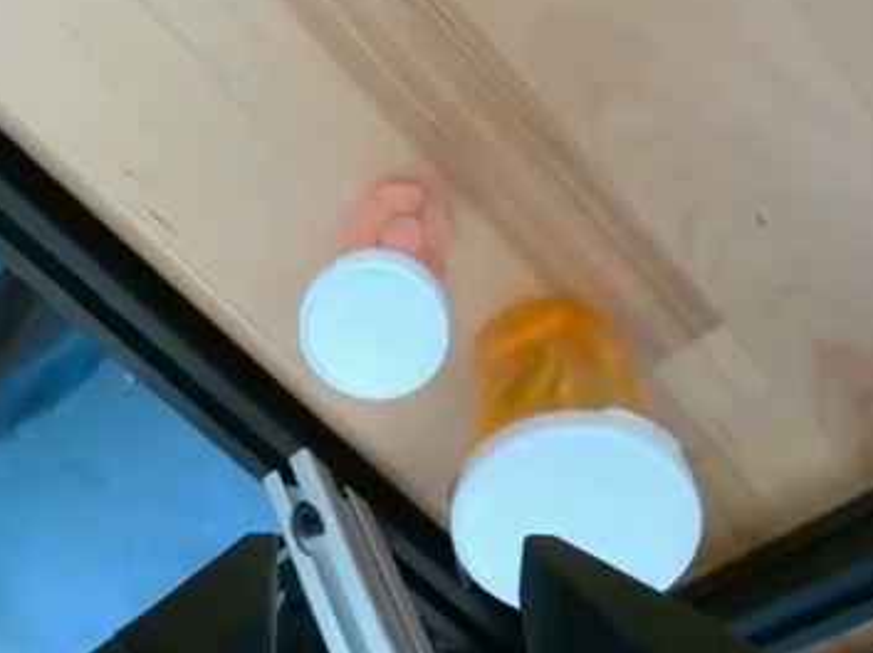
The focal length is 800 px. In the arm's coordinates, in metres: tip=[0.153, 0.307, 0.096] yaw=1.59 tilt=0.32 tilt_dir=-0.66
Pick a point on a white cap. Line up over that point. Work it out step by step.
White cap: at (377, 317)
Spot straight below the gripper: (467, 259)
Error right in the image ~ -0.012 m
Error up in the image ~ 0.014 m (measured in the arm's xy plane; from this camera angle, the point appears below the landing spot)
Image right, in the arm's axes = (cos(yaw), sin(yaw)) = (cos(1.59), sin(1.59)) = (-0.019, 1.000)
Image up, in the arm's axes = (-sin(yaw), cos(yaw)) = (-1.000, -0.019)
Move = error right * image right + error up * image up = -0.012 * (-0.019, 1.000) + 0.014 * (-1.000, -0.019) = (-0.014, -0.012) m
New position = tip + move = (0.153, 0.307) + (-0.014, -0.012) = (0.139, 0.295) m
Length of the move = sqrt((-0.014)**2 + (-0.012)**2) = 0.018 m
Lined up to begin with (within 0.02 m)? 0.018 < 0.02, so yes
